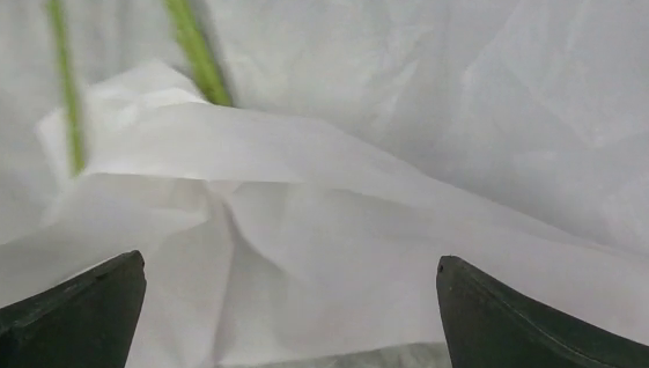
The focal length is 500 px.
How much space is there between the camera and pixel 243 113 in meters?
0.20

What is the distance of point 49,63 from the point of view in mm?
200

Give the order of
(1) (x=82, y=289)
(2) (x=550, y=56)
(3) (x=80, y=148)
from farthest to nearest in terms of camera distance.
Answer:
(3) (x=80, y=148)
(2) (x=550, y=56)
(1) (x=82, y=289)

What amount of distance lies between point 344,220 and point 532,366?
12.0cm

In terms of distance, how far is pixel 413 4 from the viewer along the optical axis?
0.597 ft

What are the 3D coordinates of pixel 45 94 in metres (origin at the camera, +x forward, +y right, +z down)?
(0.203, -0.115, -0.037)

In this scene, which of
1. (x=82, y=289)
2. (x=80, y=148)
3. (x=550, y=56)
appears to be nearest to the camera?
(x=82, y=289)

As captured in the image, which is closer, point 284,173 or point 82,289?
point 82,289

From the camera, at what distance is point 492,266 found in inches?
7.99

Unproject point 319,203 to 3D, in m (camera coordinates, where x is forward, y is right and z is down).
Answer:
(0.199, -0.002, 0.008)

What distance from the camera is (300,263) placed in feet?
0.69

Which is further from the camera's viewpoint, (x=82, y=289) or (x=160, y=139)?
(x=160, y=139)

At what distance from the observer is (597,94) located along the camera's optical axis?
185 mm

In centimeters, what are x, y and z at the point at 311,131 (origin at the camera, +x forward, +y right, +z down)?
(19.6, -0.5, -2.0)

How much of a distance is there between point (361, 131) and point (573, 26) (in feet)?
0.27

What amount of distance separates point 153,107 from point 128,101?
1.1 cm

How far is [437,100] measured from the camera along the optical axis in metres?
0.19

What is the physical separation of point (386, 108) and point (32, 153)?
0.494ft

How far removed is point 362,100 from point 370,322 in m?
0.10

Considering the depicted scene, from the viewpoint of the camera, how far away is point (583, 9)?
178 millimetres

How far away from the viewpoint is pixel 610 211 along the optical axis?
0.20m

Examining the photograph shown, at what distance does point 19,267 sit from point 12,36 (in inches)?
4.03

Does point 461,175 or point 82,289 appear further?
point 461,175
